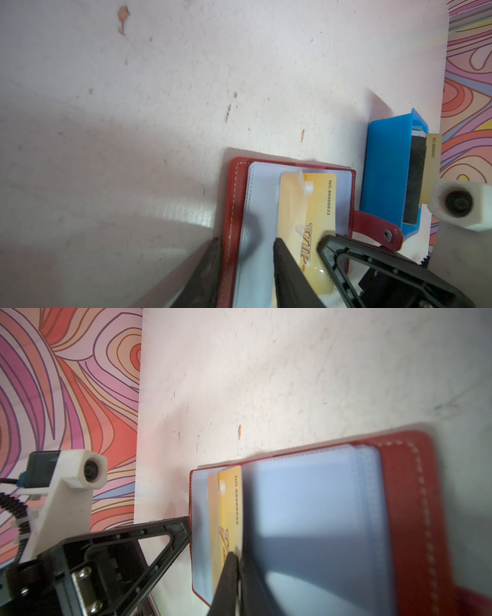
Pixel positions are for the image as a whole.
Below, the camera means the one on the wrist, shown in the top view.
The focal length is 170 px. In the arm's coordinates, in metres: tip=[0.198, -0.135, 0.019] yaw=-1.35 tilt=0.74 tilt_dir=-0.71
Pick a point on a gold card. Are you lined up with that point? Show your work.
Gold card: pixel (306, 214)
Going straight down, the gripper lands at: (243, 249)
Error right in the picture ≈ 0.051 m
Error up in the picture ≈ 0.008 m
Picture right, in the arm's axes = (cos(yaw), sin(yaw)) = (cos(-1.35), sin(-1.35)) = (0.219, -0.976)
Picture up, in the arm's axes = (-sin(yaw), cos(yaw)) = (0.976, 0.219)
Move = error right · picture right + error up · picture up = 0.051 · (0.219, -0.976) + 0.008 · (0.976, 0.219) = (0.019, -0.048) m
New position = tip + move = (0.198, -0.135) + (0.019, -0.048) = (0.217, -0.183) m
Length of the move = √(0.019² + (-0.048)²) = 0.052 m
Lined up (within 0.02 m)? 0.052 ≥ 0.02, so no
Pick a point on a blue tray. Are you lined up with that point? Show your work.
Blue tray: pixel (385, 174)
Going straight down, the gripper lands at: (243, 249)
Error right in the picture ≈ 0.178 m
Error up in the picture ≈ 0.023 m
Picture right, in the arm's axes = (cos(yaw), sin(yaw)) = (cos(-1.35), sin(-1.35)) = (0.219, -0.976)
Picture up, in the arm's axes = (-sin(yaw), cos(yaw)) = (0.976, 0.219)
Move = error right · picture right + error up · picture up = 0.178 · (0.219, -0.976) + 0.023 · (0.976, 0.219) = (0.061, -0.169) m
New position = tip + move = (0.198, -0.135) + (0.061, -0.169) = (0.259, -0.304) m
Length of the move = √(0.061² + (-0.169)²) = 0.180 m
Lined up (within 0.02 m)? 0.180 ≥ 0.02, so no
